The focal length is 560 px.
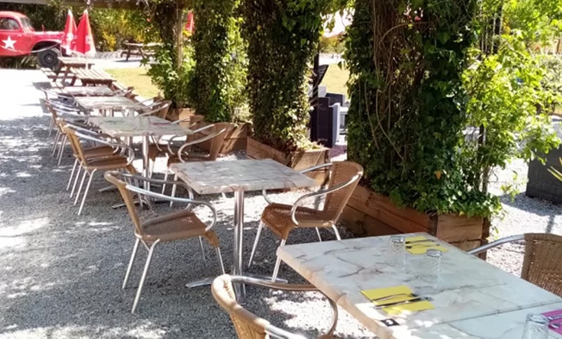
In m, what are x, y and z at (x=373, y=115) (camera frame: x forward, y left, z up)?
(4.22, -0.69, 0.40)

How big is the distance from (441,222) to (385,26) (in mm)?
1451

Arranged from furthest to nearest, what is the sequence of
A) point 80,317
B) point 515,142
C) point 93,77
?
point 93,77 > point 515,142 > point 80,317

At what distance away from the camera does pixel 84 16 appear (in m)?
10.5

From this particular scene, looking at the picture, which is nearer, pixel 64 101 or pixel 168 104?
pixel 168 104

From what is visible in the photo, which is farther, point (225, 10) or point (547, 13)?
point (225, 10)

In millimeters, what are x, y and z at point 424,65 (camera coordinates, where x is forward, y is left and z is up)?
(3750, -952, 690)

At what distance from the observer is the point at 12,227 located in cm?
468

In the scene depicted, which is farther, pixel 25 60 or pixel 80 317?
pixel 25 60

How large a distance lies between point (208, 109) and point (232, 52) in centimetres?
85

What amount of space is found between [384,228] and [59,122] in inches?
133

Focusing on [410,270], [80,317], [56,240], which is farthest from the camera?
[56,240]

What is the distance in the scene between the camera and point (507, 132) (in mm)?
3631

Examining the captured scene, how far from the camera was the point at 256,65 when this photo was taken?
6.37m

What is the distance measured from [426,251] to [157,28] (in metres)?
8.37

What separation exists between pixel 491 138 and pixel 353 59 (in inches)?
48.0

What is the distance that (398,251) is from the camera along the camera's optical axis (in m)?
2.14

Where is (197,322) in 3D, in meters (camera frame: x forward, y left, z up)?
(3.13, 0.46, -0.85)

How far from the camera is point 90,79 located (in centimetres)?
1110

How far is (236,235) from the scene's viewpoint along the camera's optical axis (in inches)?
140

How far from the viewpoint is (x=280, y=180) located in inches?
133

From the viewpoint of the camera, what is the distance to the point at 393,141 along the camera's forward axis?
4.05m

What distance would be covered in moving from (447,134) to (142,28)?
7.62m
